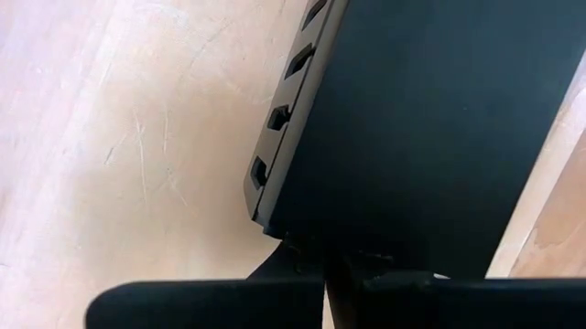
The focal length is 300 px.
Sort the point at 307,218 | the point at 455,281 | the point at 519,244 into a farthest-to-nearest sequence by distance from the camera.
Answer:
1. the point at 519,244
2. the point at 307,218
3. the point at 455,281

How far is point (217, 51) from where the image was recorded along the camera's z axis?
8.4 centimetres

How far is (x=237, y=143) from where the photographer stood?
0.296ft

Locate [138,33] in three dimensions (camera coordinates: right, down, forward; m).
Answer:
(-0.043, -0.037, 0.080)

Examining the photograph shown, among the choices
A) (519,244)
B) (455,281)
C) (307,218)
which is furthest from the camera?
(519,244)

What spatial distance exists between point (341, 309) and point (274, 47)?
75 mm

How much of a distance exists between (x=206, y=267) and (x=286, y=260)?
0.142 ft

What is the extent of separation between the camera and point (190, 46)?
83mm

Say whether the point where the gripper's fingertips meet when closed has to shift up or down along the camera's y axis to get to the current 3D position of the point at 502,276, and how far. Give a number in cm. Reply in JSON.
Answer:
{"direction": "down", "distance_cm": 2.6}

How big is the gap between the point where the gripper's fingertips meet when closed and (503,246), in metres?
0.075

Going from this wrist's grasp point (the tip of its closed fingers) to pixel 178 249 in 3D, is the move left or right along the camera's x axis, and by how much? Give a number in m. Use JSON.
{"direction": "left", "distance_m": 0.047}

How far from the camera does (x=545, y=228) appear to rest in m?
0.120

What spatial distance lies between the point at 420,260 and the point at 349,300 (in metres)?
0.026

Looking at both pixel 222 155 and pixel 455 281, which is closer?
pixel 455 281

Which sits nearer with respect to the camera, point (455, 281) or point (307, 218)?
point (455, 281)

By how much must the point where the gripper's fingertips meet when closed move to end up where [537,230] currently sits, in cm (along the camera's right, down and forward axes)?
(8.9, 0.7, 1.0)

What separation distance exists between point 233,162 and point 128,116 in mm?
32

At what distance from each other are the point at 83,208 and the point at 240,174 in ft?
0.151

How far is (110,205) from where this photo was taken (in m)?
0.087

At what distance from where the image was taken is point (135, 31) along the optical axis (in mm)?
80

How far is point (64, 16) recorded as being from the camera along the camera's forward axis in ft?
0.249

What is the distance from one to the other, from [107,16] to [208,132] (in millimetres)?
39

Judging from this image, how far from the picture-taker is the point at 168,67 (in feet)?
0.271

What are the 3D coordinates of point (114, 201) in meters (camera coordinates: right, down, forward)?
(-0.053, 0.010, 0.087)

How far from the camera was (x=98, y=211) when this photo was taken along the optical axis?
0.086m

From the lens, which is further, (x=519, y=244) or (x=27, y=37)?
(x=519, y=244)

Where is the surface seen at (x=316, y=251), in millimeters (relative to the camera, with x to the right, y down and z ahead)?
(5, 19, 68)
